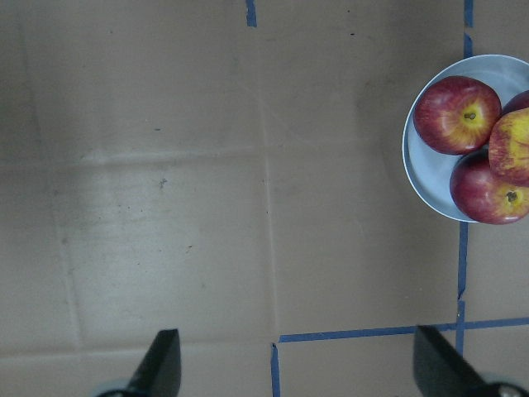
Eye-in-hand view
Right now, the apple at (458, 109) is 30.3 cm from the gripper tips.
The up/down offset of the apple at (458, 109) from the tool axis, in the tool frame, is 12.2 cm up.
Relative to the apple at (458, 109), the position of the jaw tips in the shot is lower.
